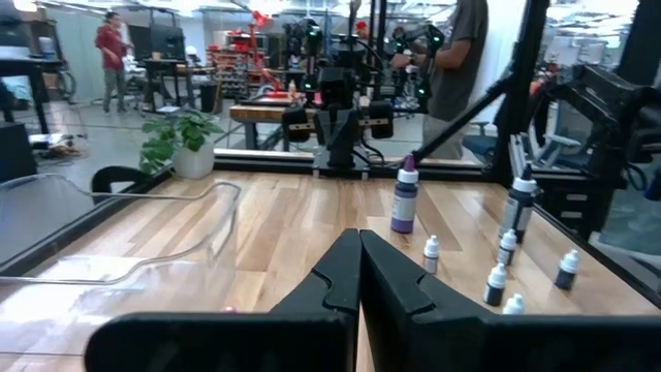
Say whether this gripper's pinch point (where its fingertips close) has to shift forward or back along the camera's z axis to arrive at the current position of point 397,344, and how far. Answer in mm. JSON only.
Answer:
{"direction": "back", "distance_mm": 41}

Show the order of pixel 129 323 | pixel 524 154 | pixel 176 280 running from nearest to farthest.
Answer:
1. pixel 129 323
2. pixel 176 280
3. pixel 524 154

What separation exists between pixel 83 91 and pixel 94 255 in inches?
174.26

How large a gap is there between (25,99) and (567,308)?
4.620 metres

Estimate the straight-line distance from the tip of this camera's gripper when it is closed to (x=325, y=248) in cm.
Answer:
37.8

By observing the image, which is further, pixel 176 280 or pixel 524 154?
pixel 524 154

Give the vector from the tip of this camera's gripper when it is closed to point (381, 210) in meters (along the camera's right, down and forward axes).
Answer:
(0.078, 0.020, 0.498)

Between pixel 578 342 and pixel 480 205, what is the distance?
677 mm

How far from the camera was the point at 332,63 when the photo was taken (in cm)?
56.4

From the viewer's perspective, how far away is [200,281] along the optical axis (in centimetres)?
39.1

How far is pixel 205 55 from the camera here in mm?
3930

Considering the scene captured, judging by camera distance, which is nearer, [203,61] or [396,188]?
[396,188]

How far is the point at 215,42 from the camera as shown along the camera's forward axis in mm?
3734

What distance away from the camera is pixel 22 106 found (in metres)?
3.354

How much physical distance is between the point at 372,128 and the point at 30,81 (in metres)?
4.259

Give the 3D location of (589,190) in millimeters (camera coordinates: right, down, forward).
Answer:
(637, 5, 824)

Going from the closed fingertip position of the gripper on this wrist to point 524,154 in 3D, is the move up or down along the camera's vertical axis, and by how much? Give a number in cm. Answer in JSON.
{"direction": "up", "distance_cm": 8.6}

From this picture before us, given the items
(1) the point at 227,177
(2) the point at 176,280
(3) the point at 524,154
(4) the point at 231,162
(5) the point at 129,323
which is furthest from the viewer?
(4) the point at 231,162

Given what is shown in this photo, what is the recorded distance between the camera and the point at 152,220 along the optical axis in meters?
0.532

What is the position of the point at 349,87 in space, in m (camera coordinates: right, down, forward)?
(0.028, -0.170, 0.561)

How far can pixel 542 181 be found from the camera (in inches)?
31.60

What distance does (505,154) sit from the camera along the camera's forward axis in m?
0.763

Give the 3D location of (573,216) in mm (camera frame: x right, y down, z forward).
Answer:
(615, 71, 847)

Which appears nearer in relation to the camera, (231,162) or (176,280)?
(176,280)

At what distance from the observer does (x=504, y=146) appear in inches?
29.93

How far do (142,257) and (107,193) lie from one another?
0.738 ft

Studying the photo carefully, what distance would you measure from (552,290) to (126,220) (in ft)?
2.031
